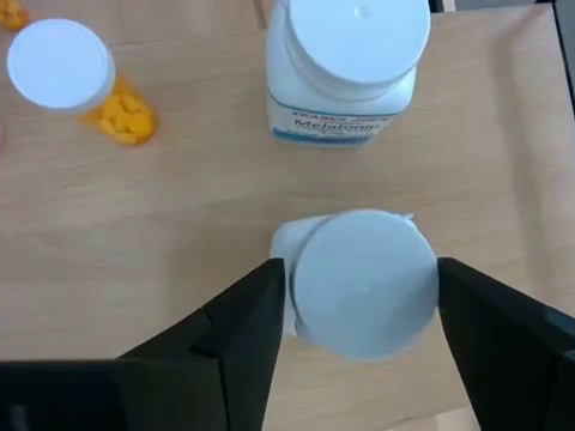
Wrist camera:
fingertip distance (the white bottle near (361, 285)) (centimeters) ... 1.1
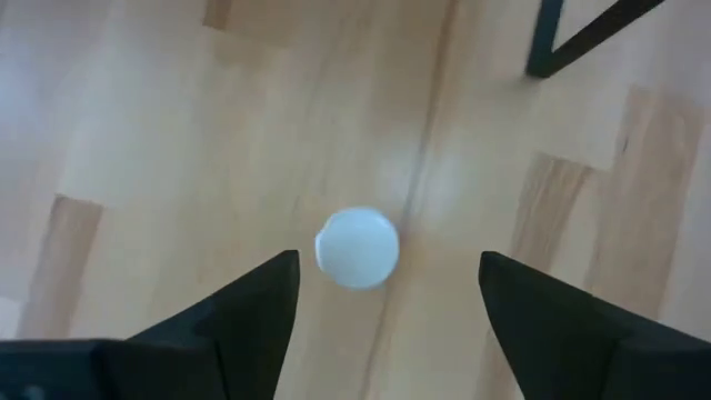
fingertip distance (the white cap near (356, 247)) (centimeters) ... 1.2
